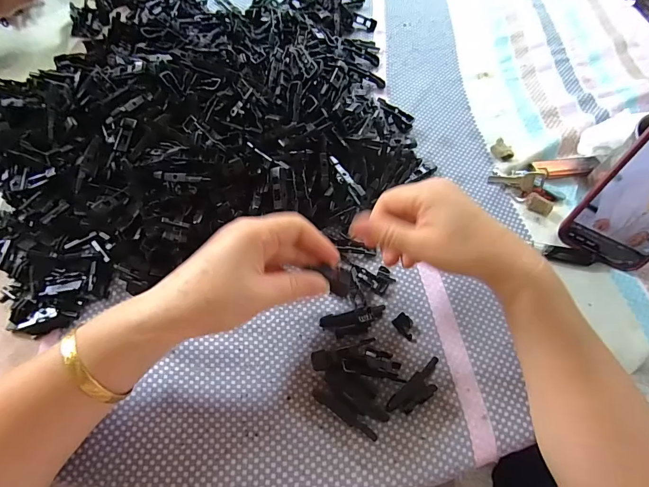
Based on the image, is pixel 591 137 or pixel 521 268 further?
pixel 591 137

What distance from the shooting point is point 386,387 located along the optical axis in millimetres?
291

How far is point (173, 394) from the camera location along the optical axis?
280 millimetres

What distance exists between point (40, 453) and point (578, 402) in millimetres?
337

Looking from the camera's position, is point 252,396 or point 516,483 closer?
point 252,396

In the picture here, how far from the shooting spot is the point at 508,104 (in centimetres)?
47.0

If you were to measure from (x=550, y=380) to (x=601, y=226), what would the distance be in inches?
6.99

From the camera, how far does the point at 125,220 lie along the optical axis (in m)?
0.326

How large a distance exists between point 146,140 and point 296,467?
305 mm

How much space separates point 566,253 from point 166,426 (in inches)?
14.82

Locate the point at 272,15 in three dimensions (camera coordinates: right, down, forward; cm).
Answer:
(-6.3, -27.8, 45.0)

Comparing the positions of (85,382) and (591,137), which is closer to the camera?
(85,382)

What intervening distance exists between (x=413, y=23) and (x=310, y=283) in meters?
0.494

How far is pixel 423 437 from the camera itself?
274 millimetres

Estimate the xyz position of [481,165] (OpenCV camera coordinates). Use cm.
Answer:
(17.5, -8.7, 41.2)

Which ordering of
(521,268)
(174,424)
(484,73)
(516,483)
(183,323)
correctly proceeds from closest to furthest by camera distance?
(183,323) → (521,268) → (174,424) → (516,483) → (484,73)

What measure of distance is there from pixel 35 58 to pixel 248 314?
1.609 feet

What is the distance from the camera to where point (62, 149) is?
34.2 centimetres

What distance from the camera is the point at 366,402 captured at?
27.5 cm

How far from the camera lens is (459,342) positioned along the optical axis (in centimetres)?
31.1

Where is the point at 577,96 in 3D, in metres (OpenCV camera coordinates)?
(0.328, -0.190, 0.479)

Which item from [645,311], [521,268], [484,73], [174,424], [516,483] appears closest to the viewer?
[521,268]

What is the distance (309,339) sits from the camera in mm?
306
